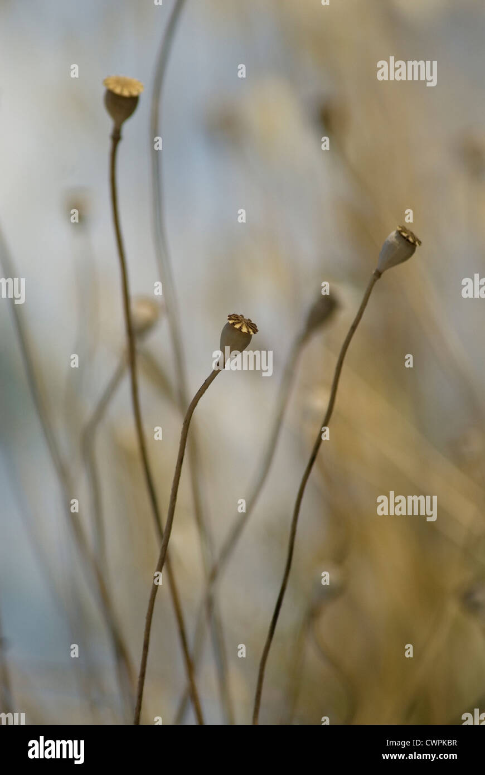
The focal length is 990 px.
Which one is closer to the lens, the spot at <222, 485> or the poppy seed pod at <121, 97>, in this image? The poppy seed pod at <121, 97>
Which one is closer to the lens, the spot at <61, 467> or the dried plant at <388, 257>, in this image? The dried plant at <388, 257>
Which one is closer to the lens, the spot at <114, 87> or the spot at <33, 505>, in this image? The spot at <114, 87>
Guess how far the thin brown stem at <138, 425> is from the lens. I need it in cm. Approx. 31.7 cm
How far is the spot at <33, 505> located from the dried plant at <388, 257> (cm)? Approx. 19.9 cm
